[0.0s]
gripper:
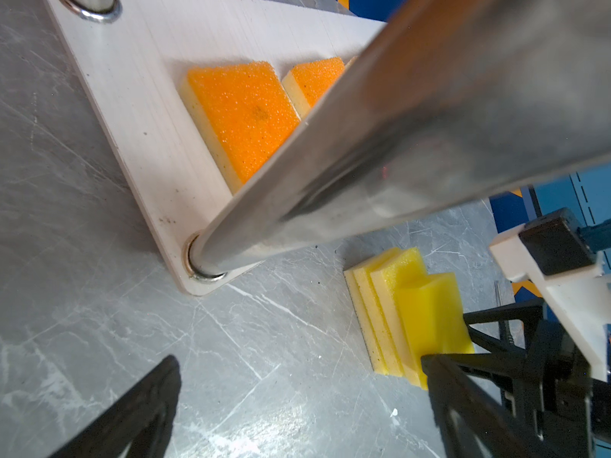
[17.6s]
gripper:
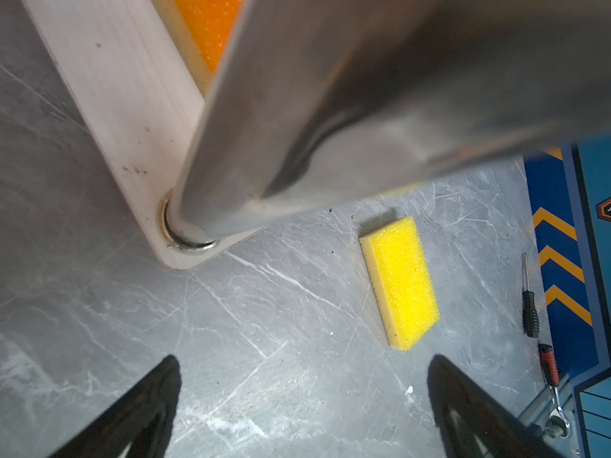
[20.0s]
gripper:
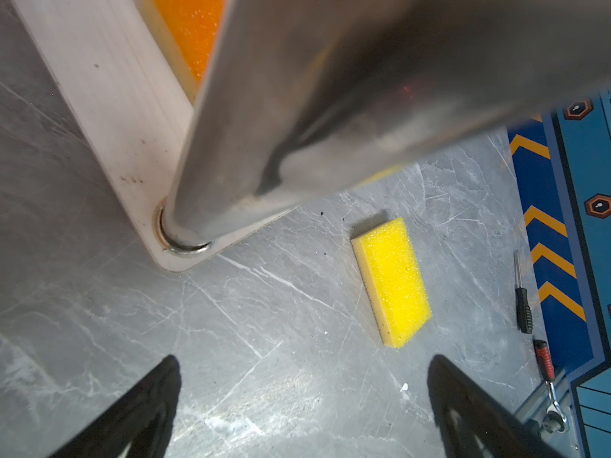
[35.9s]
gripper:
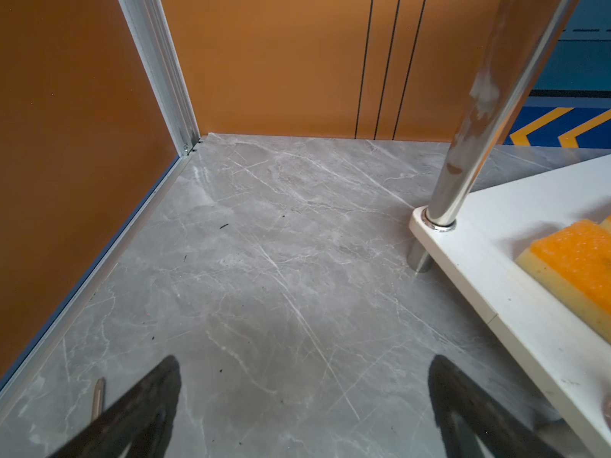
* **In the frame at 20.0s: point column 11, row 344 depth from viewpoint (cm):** 13.7
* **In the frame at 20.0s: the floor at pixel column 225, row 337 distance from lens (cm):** 19.7
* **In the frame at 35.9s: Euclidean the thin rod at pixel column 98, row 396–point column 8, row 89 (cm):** 26.9
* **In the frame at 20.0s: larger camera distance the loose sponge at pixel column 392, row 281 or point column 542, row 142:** point column 542, row 142
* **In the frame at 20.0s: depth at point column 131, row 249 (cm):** 17.1
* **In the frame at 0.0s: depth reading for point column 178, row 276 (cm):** 14.8
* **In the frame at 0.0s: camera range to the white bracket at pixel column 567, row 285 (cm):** 16.8
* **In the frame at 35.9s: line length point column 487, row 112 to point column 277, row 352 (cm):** 23.3
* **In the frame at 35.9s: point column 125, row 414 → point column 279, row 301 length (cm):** 19.8
